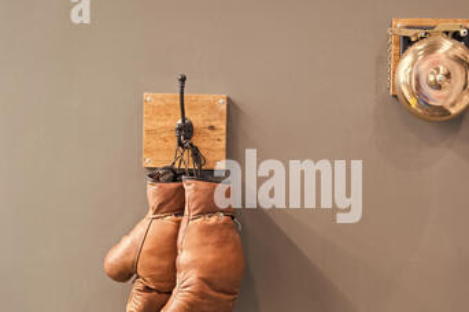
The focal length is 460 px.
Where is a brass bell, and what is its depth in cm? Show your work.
Pixel: (436, 78)
Edge pixels: (409, 110), (464, 45)
Span in pixels = √((464 - 409)² + (110 - 45)²) = 85 px
Physical span ≈ 14.4 cm
Distance from the camera = focal length · physical span / span in pixels = 460 · 14.4 / 85 = 77.9 cm
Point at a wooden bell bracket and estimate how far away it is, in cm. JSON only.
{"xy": [424, 30], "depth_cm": 80.7}
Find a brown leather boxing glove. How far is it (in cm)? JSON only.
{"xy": [203, 266], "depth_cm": 73.2}
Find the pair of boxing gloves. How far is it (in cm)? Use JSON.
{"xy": [181, 260], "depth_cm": 73.9}
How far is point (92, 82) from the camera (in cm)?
83.2
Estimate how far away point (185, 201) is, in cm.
77.4
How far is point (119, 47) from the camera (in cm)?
83.0
